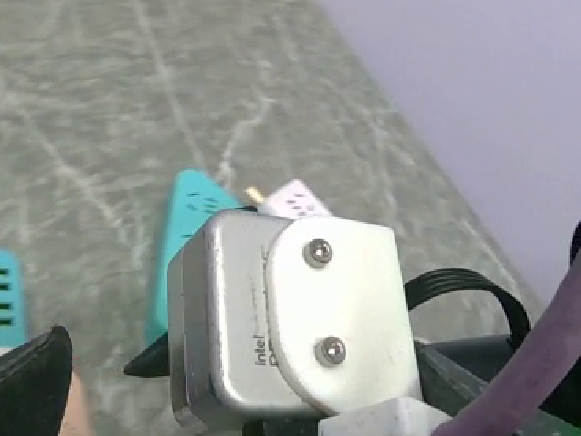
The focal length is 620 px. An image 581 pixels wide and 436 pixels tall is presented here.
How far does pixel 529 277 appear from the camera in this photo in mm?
795

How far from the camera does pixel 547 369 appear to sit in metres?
0.076

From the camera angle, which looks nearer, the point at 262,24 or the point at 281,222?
the point at 281,222

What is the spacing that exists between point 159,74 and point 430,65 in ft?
1.331

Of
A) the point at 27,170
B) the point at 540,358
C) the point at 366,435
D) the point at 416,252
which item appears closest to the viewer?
the point at 540,358

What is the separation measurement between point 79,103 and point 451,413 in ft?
1.490

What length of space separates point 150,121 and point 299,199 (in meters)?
0.149

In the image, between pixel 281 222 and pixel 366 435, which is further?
pixel 281 222

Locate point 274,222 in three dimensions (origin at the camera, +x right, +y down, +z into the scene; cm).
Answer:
(-0.3, 0.1, 12.1)

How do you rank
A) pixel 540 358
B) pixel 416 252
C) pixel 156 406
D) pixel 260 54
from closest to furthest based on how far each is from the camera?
pixel 540 358
pixel 156 406
pixel 416 252
pixel 260 54

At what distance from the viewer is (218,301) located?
4.30 inches

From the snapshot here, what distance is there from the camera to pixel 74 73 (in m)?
0.512

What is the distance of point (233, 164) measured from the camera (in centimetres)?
56.6

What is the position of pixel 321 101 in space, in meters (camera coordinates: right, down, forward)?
(0.036, -0.134, 0.737)

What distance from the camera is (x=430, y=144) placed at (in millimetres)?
855

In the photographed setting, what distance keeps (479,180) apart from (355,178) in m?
0.226

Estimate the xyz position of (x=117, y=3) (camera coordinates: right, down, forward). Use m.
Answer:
(-0.169, -0.207, 0.608)

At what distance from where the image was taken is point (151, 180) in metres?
0.489

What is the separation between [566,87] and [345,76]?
10.23 inches

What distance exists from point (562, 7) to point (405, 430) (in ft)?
2.471

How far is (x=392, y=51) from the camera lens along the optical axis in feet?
2.861

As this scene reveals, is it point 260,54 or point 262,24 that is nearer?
point 260,54

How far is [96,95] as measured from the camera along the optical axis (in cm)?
51.2
